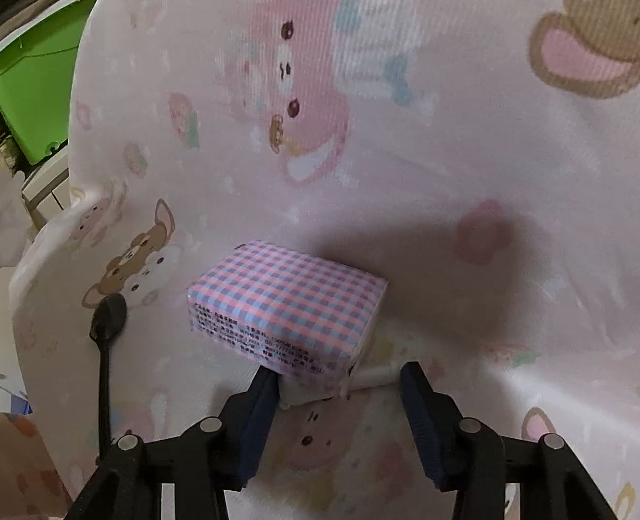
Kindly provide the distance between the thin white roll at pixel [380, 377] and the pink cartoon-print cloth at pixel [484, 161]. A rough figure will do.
93 millimeters
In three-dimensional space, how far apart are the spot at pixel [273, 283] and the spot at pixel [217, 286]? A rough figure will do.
23 millimeters
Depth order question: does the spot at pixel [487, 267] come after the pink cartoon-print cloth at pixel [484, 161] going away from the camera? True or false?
true
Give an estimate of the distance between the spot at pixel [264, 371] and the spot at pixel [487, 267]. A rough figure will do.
91 millimeters
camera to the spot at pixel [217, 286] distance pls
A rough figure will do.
115 millimeters
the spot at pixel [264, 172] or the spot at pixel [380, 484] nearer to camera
the spot at pixel [380, 484]
